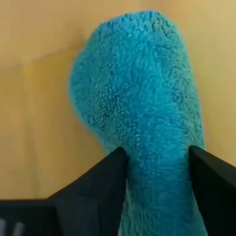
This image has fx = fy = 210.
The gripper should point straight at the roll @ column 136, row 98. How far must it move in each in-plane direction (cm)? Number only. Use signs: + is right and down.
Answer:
-1.1, -2.9
